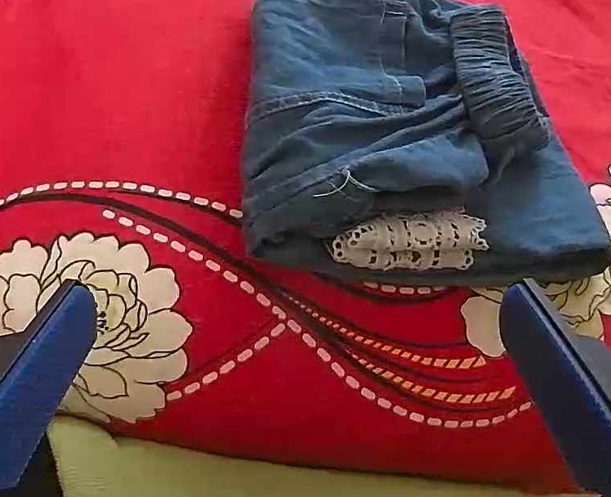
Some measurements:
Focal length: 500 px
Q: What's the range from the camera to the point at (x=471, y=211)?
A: 224 mm
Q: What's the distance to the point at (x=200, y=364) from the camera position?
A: 208 mm
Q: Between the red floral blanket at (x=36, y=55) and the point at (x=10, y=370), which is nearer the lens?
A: the point at (x=10, y=370)
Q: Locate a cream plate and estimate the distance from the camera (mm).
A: I can't see the cream plate here.
